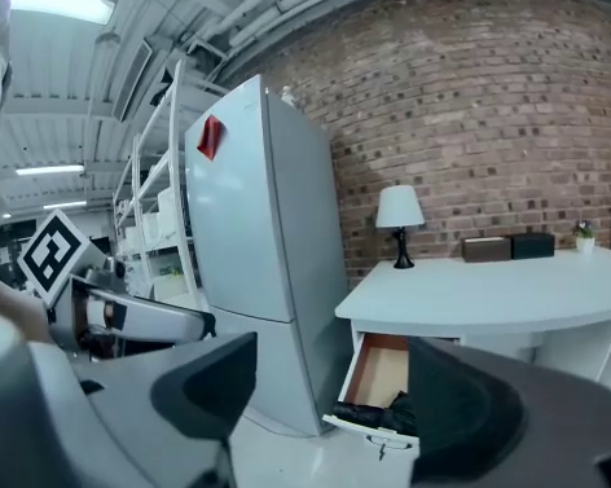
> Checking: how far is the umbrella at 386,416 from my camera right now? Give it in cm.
35.5 cm
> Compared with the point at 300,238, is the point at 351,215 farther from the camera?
Yes
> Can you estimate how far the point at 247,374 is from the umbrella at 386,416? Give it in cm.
50.2 cm
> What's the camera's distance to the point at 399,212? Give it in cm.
72.7 cm
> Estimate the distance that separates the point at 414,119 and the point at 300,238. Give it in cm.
83.5 cm
